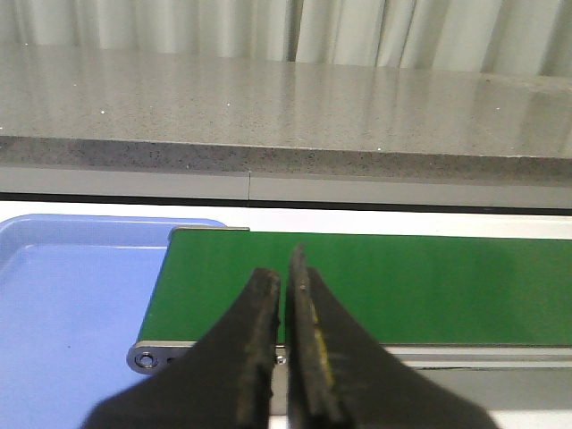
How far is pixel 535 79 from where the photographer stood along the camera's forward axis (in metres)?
1.12

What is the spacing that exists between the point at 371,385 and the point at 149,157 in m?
0.56

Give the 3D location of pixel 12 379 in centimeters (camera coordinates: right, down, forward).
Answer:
(-21.5, 14.5, 34.6)

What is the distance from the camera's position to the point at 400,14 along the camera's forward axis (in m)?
1.09

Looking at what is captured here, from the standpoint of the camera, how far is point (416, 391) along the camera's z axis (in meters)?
0.06

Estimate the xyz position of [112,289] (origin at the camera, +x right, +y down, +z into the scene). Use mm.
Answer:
(-178, 96, 449)

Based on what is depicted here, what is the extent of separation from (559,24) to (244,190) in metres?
1.01

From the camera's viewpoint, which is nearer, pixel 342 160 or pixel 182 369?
pixel 182 369

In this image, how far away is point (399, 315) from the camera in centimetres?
34.7

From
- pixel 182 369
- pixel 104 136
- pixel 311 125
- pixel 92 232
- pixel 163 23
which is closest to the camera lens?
pixel 182 369

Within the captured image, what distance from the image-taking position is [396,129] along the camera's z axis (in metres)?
0.69

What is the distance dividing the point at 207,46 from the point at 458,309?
972mm

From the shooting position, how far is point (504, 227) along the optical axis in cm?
61.5

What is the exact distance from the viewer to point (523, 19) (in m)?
1.15

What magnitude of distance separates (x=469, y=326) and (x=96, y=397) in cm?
29.2

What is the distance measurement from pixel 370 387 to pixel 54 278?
0.47 metres

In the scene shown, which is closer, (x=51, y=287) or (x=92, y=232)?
(x=51, y=287)

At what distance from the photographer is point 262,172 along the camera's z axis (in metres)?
0.60

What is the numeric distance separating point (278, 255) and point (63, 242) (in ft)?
0.88

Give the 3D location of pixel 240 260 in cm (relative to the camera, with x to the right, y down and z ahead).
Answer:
(-4.2, 6.0, 39.9)

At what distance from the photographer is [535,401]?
14.33 inches

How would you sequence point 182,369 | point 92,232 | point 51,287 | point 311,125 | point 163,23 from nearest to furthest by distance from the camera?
point 182,369, point 51,287, point 92,232, point 311,125, point 163,23

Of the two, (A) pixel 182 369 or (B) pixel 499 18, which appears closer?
(A) pixel 182 369
